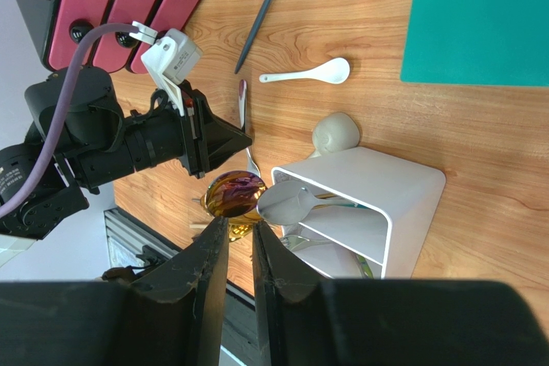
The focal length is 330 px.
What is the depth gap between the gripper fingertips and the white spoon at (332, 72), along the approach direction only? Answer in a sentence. In the pointing direction, the distance still to close between the jaws and the white spoon at (332, 72) is 221 millimeters.
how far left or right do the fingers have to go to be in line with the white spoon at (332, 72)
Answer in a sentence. Laterally, the white spoon at (332, 72) lies away from the gripper tips by 94 millimeters to the right.
